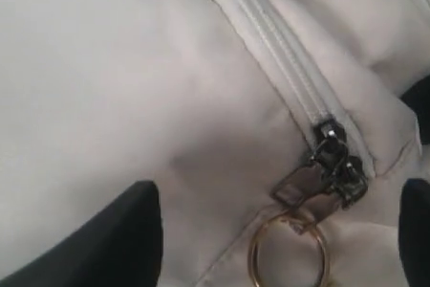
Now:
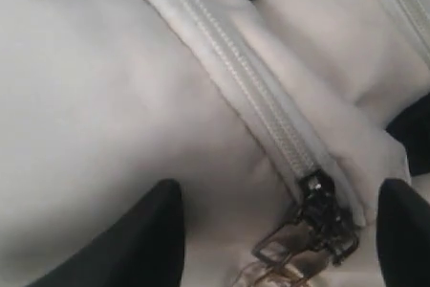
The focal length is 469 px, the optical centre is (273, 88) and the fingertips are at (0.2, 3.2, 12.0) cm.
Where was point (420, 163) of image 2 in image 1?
out of view
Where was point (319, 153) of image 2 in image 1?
[333, 105]
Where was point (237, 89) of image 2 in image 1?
[260, 42]
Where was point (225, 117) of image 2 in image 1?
[249, 67]
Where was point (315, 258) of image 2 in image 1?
[326, 202]
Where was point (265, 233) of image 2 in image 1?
[281, 176]
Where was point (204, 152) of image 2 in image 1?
[227, 97]
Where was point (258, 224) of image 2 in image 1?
[274, 170]
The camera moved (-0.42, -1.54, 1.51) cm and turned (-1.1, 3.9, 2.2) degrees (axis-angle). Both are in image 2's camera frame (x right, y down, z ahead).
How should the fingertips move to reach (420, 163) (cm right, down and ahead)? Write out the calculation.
In image 1: out of view, so can't triangulate
Depth ≈ 17.0 cm
Right of the camera = (x − centre x) × depth ÷ focal length = (420 − 273) × 17.0 ÷ 469 = 5.3 cm
Down from the camera = (y − centre y) × depth ÷ focal length = (163 − 88) × 17.0 ÷ 469 = 2.7 cm
Offset = (right, down, depth) − fingertips = (5.3, 2.7, 17.0) − (0.2, 3.2, 12.0) = (5.1, -0.5, 5.0) cm
Between the fingers? no
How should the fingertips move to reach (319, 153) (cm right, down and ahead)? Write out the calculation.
In image 1: (333, 105)
Lens distortion: small
With the camera's turn undone = (333, 105) rotated by (1.1, -3.9, -2.2) degrees = (301, 94)
Parallax in y = 94 − 153 = -59 px
Pixels from centre = 94 − 88 = 6 px
Depth = (focal length × move down − pixels from centre × move ahead) ÷ parallax = (469 × (-1.54) − 6 × 1.51) ÷ (-59) = (-722.26 − 9.06) ÷ (-59) = -731.32 ÷ (-59) = 12.4 cm
Right of the camera = (x − centre x) × depth ÷ focal length = (319 − 273) × 12.4 ÷ 469 = 1.2 cm
Down from the camera = (y − centre y) × depth ÷ focal length = (153 − 88) × 12.4 ÷ 469 = 1.7 cm
Offset = (right, down, depth) − fingertips = (1.2, 1.7, 12.4) − (0.2, 3.2, 12.0) = (1.0, -1.5, 0.4) cm
Between the fingers? maybe
